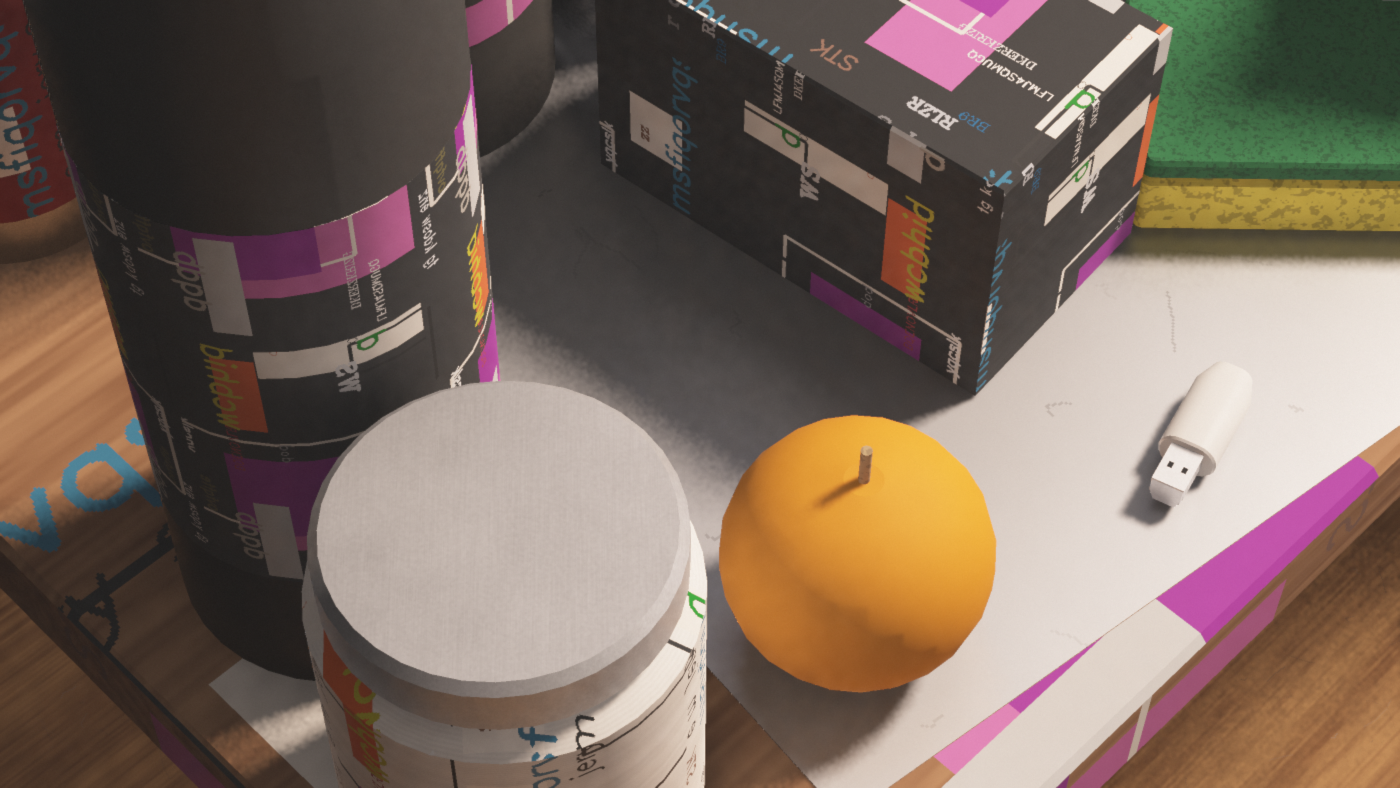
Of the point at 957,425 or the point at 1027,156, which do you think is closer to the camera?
the point at 1027,156

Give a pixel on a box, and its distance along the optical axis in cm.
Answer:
(894,149), 58.0 cm

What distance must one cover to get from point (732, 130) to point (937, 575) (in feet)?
0.443

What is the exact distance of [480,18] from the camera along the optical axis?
2.074 feet

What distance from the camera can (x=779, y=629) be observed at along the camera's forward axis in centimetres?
54.3

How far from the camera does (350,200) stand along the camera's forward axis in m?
0.456

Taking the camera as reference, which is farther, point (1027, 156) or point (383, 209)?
point (1027, 156)

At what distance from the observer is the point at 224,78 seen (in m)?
0.426

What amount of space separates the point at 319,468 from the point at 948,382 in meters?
0.177

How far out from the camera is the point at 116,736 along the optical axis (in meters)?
1.583

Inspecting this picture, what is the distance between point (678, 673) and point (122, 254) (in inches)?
5.00

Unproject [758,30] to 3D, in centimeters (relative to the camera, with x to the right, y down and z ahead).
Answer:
(1.3, -8.3, 59.5)

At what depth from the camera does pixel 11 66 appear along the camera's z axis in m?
0.599

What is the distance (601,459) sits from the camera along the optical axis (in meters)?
0.485

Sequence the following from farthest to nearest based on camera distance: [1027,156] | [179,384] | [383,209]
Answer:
1. [1027,156]
2. [179,384]
3. [383,209]

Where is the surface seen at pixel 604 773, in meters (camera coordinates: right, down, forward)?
(-0.018, 0.070, 0.482)

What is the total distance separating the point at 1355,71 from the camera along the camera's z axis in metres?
0.653
